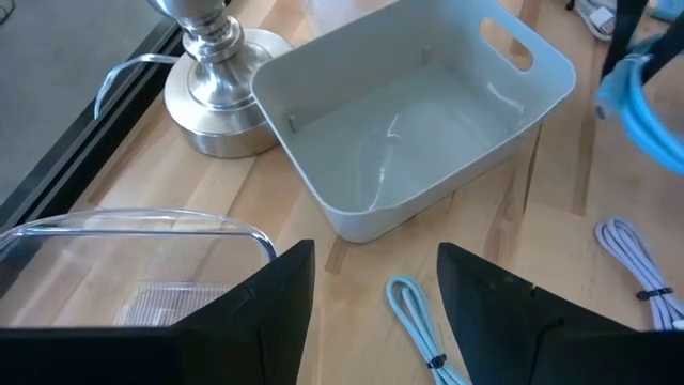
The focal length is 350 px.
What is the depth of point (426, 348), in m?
0.223
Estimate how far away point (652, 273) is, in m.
0.230
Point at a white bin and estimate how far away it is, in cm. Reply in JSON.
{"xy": [400, 106], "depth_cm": 32.1}
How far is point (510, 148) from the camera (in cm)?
26.5
